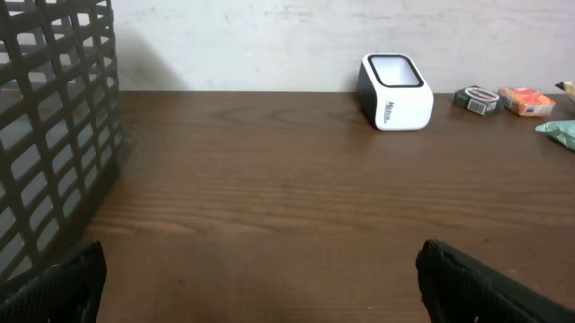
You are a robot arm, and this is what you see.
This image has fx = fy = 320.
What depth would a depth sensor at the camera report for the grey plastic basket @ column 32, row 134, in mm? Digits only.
204

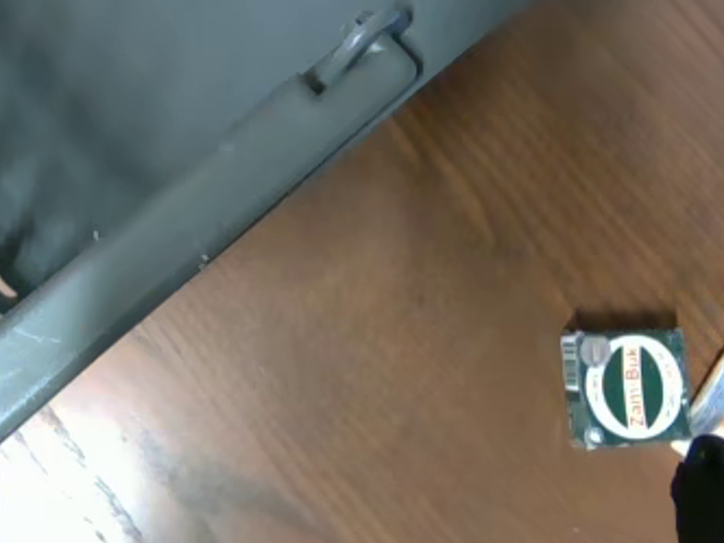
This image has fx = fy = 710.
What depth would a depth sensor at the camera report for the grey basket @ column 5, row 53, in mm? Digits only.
366

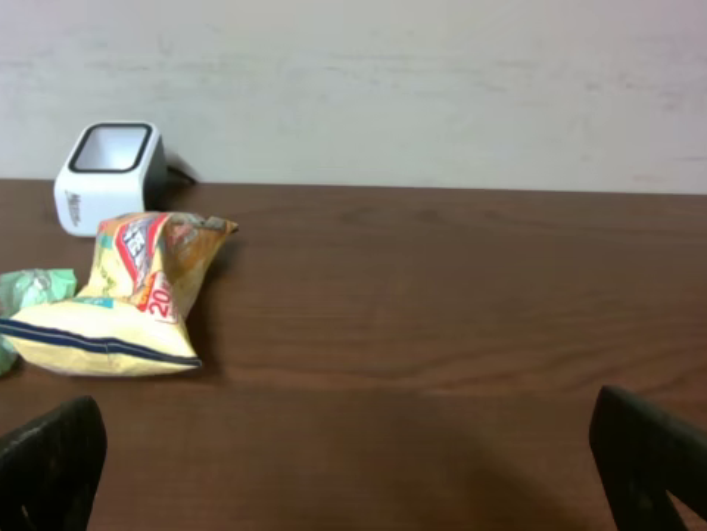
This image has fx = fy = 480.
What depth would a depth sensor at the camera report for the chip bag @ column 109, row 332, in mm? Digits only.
288

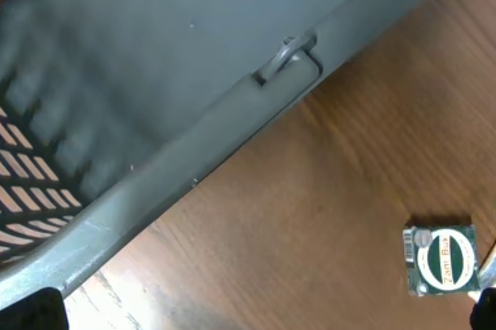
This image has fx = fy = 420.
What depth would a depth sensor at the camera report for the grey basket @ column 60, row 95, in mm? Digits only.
373

